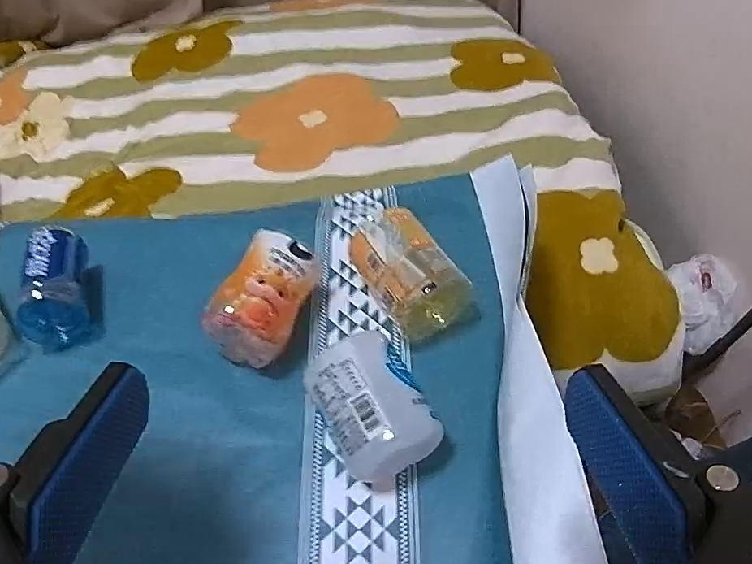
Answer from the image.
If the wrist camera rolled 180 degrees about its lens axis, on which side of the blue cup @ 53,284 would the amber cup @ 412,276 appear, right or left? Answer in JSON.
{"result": "left"}

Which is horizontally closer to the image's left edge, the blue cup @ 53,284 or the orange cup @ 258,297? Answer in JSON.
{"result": "the blue cup"}

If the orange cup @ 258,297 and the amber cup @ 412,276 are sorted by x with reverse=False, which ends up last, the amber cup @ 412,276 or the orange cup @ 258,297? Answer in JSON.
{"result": "the amber cup"}

